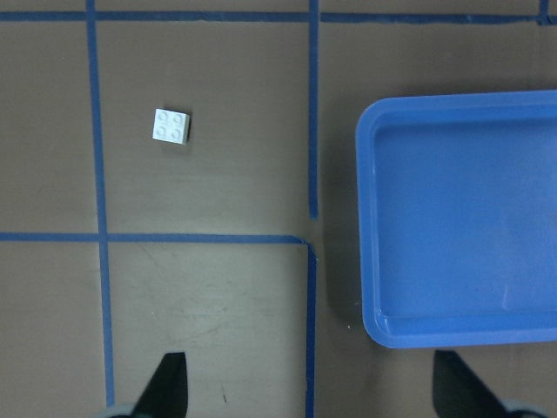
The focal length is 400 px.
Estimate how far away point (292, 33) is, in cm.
43.2
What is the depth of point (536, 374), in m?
0.479
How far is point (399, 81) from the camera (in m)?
0.438
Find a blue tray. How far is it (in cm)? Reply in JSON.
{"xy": [457, 170], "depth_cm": 44.7}
